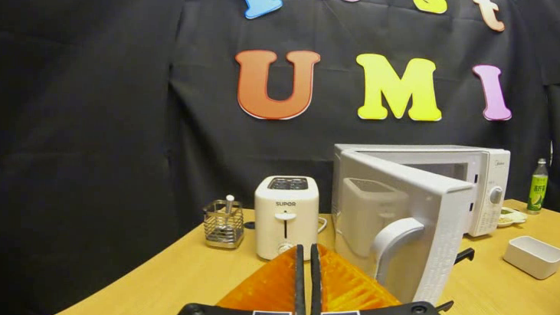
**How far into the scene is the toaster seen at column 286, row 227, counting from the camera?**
Its depth is about 41.8 cm.

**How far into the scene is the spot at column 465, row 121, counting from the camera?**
Its depth is about 73.1 cm.

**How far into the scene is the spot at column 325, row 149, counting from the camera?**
Its depth is about 82.0 cm.

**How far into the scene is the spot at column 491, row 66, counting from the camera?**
Its depth is about 68.5 cm.

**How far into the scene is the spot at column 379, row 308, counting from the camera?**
Its depth is about 6.8 cm.

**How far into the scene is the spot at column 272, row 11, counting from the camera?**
Its depth is about 82.5 cm.

